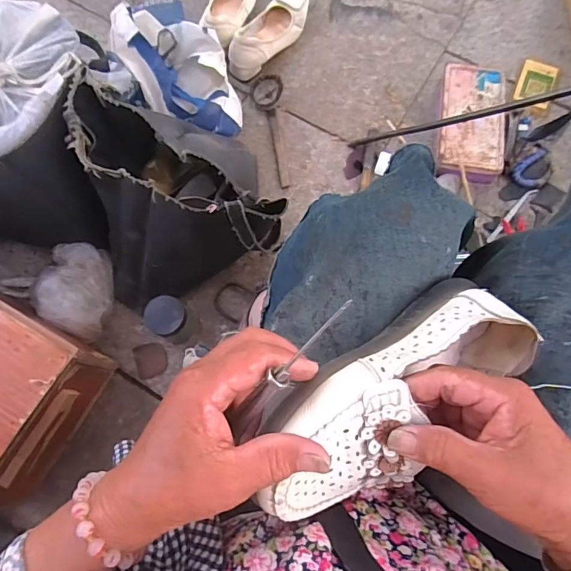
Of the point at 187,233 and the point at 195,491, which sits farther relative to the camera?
the point at 187,233

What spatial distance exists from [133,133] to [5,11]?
0.708 ft

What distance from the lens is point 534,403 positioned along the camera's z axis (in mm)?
236

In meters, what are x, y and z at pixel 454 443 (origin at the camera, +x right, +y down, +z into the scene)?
(0.093, 0.087, 0.235)

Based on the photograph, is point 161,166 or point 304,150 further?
point 304,150

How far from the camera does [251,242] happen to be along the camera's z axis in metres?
0.640

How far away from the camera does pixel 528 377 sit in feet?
1.073

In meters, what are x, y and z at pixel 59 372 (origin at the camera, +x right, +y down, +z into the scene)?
(-0.284, 0.110, 0.548)

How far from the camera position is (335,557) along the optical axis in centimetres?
24.4

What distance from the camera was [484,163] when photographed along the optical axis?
31.66 inches

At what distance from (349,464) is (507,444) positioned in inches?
3.63

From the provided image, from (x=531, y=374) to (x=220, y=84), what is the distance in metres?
0.662

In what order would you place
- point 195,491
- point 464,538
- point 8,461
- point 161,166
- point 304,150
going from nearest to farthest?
point 195,491, point 464,538, point 8,461, point 161,166, point 304,150

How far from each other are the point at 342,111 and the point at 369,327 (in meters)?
0.682

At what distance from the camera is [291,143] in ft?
2.860

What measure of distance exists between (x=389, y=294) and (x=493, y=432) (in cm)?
12.8

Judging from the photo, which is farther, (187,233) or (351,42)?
(351,42)

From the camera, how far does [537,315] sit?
13.17 inches

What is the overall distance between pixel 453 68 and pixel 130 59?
1.967 ft

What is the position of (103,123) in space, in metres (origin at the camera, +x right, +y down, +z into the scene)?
(-0.282, -0.250, 0.690)

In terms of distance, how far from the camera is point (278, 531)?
269 mm

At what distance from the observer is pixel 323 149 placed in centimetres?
87.1

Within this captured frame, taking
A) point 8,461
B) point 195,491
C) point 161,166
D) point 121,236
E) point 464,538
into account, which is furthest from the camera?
point 161,166
